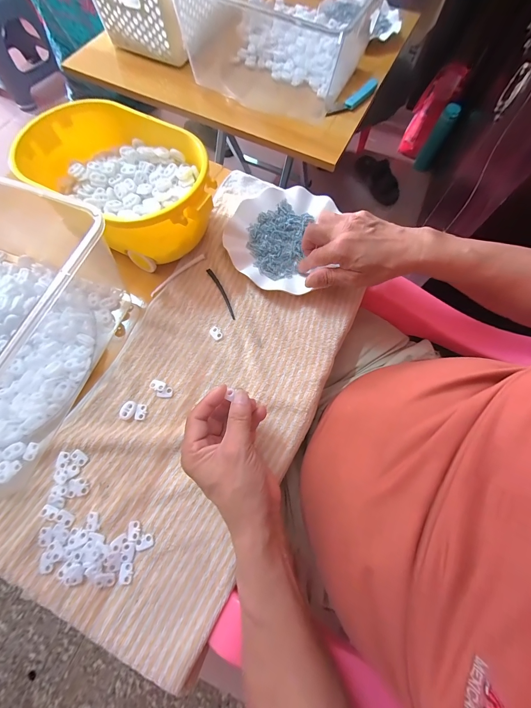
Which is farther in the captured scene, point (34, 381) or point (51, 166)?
point (51, 166)

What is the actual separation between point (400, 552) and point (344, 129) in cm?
67.5

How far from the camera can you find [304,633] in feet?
0.777

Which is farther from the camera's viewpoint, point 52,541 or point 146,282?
point 146,282

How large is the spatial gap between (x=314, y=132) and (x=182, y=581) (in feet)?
2.328

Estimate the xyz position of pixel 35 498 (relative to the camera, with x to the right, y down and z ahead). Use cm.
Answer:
(-25.5, 16.1, 31.4)

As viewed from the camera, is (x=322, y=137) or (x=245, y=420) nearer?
(x=245, y=420)

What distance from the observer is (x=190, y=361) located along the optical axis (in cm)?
36.4

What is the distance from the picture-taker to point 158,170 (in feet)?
1.276

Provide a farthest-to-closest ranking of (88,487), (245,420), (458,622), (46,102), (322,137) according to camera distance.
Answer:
(46,102) > (322,137) > (88,487) > (245,420) > (458,622)

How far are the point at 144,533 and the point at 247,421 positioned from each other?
16.8 cm

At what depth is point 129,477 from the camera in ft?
1.036

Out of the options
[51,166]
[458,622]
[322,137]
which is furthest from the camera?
[322,137]

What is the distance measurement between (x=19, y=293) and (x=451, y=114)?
1.464m

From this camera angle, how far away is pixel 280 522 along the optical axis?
0.265m

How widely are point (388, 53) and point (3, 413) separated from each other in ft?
3.330

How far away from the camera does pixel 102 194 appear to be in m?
0.384

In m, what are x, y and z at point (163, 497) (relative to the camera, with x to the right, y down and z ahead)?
(-0.111, 0.157, 0.309)

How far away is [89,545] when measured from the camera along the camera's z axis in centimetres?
29.0

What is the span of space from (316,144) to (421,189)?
968mm

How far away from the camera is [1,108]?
130.2 centimetres

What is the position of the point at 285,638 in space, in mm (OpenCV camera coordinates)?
(17, 231, 229)

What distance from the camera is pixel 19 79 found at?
1.230 m
